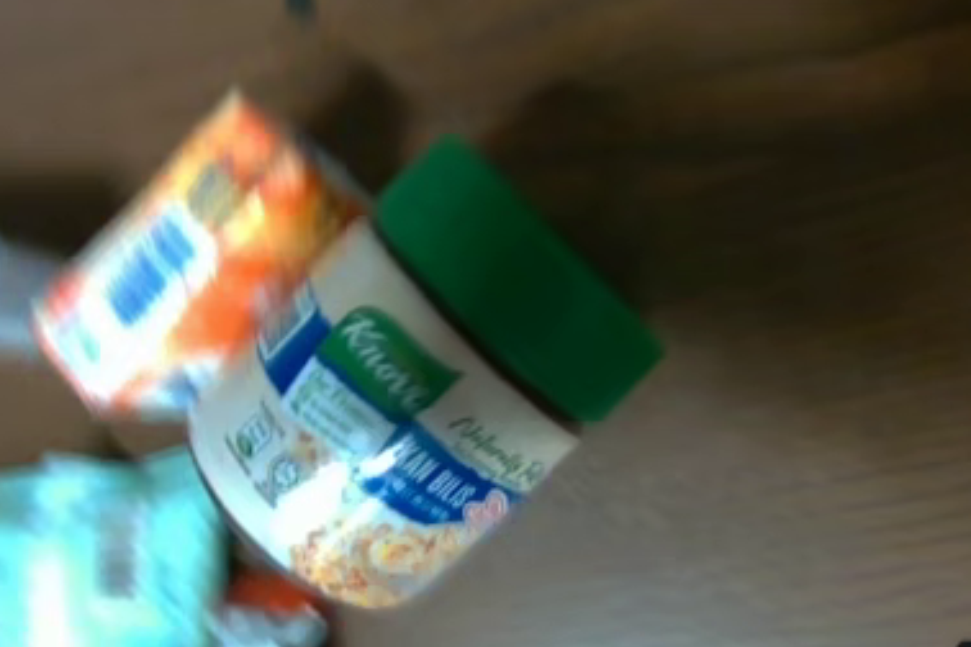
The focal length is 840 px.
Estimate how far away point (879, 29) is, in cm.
19.1
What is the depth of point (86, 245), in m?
0.250
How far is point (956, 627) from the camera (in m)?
0.185
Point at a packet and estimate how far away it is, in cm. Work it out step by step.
Position in the image: (165, 293)
Edge pixels: (78, 391), (304, 149)
Size in the image = sqrt((304 - 78)^2 + (391 - 149)^2) = 331 px
Actual size: about 7.5 cm
Depth = focal length * actual size / size in the image = 840 * 7.5 / 331 = 19.0 cm
